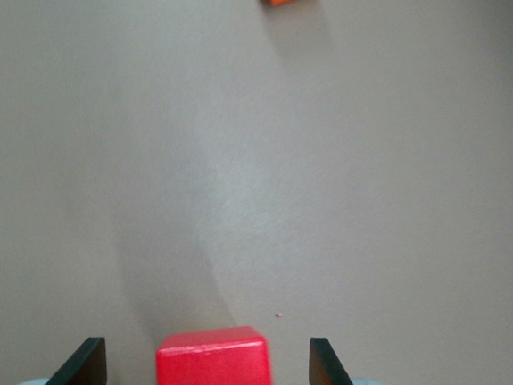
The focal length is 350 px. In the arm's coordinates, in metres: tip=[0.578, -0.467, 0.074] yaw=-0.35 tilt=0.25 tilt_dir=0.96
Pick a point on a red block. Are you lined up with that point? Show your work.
Red block: pixel (215, 376)
Where the gripper would land: (208, 345)
Error right in the picture ≈ 0.002 m
Error up in the picture ≈ -0.011 m
Picture right, in the arm's axes = (cos(yaw), sin(yaw)) = (cos(-0.35), sin(-0.35)) = (0.939, -0.343)
Picture up, in the arm's axes = (-sin(yaw), cos(yaw)) = (0.343, 0.939)
Move = error right · picture right + error up · picture up = 0.002 · (0.939, -0.343) + (-0.011) · (0.343, 0.939) = (-0.002, -0.011) m
Target = tip + move = (0.578, -0.467) + (-0.002, -0.011) = (0.576, -0.478) m
Length of the move = √((-0.002)² + (-0.011)²) = 0.011 m
Lined up (within 0.02 m)? 0.011 < 0.02, so yes
